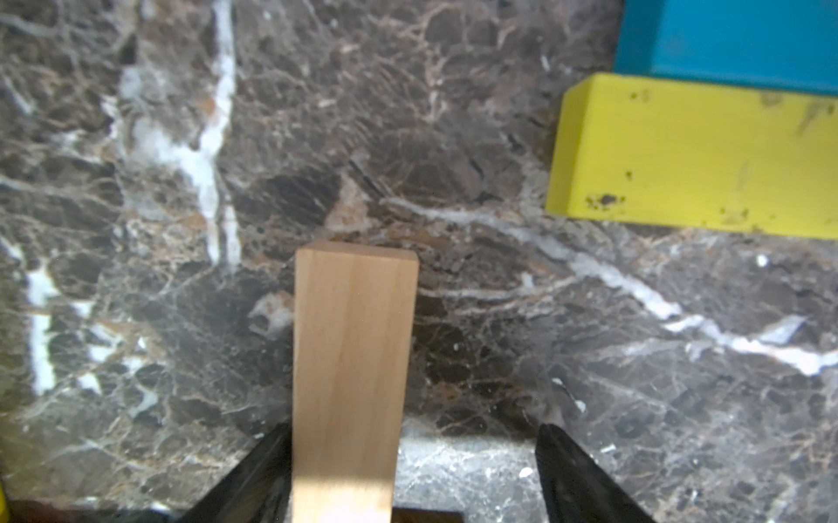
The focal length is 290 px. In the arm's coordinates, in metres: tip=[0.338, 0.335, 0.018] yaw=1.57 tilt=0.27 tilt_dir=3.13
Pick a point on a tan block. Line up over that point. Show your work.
Tan block: pixel (351, 375)
Spot straight below the gripper: (416, 433)
Error right in the image ≈ -0.017 m
Error up in the image ≈ 0.028 m
Image right, in the arm's axes = (cos(yaw), sin(yaw)) = (cos(1.57), sin(1.57)) = (0.001, 1.000)
Image up, in the arm's axes = (-sin(yaw), cos(yaw)) = (-1.000, 0.001)
Move = error right × image right + error up × image up = -0.017 × (0.001, 1.000) + 0.028 × (-1.000, 0.001) = (-0.028, -0.017) m
New position = tip + move = (0.338, 0.335) + (-0.028, -0.017) = (0.310, 0.318) m
Length of the move = √((-0.028)² + (-0.017)²) = 0.033 m
Already lined up (within 0.02 m)? 0.033 ≥ 0.02, so no
